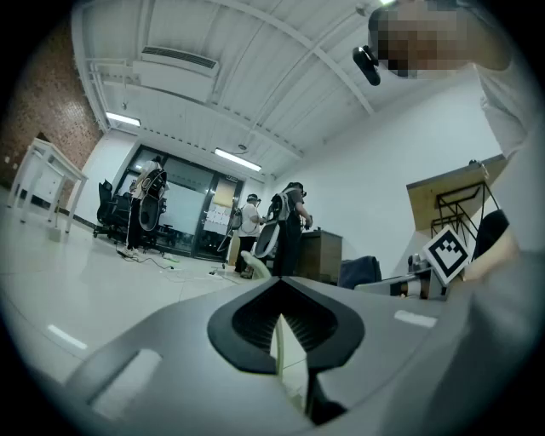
**Question:** Which one is more distant from the lens: the point at column 203, row 224 or the point at column 194, row 112? Answer in a sentence.
**Answer:** I'd go with the point at column 203, row 224.

**Question:** The point at column 234, row 133 from the point at column 203, row 200, distance (feet)? Roughly is fine. Tell me briefly.
**Answer:** About 6ft apart.

**Question:** Where along the depth axis is the point at column 234, row 133, counting from the camera (feet)? Roughly is fine. Tell me briefly.
**Answer:** Roughly 9ft.

